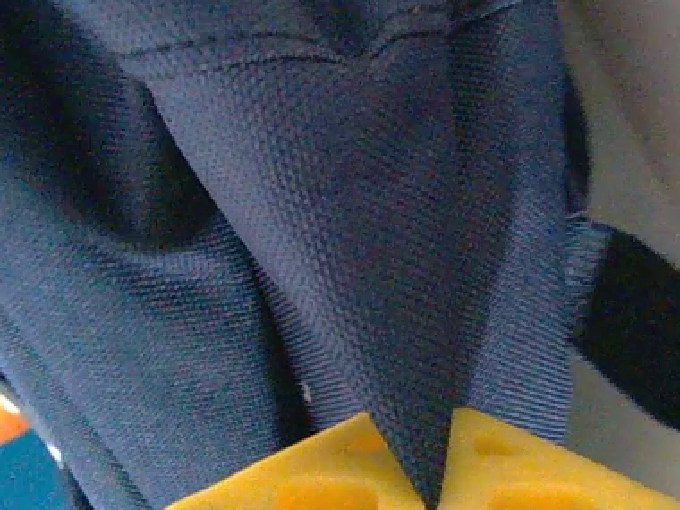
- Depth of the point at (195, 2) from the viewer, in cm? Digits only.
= 8.1
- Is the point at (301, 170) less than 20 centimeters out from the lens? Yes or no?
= Yes
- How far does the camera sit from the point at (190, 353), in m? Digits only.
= 0.104
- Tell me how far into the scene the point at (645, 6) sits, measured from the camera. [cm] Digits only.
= 11.9
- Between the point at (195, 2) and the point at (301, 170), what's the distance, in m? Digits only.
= 0.023
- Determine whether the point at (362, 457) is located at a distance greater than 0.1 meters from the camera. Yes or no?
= No
